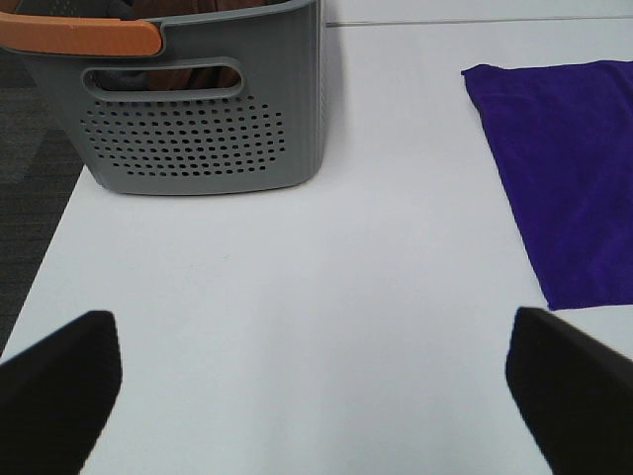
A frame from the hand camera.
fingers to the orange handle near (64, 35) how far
About 307 mm straight-line.
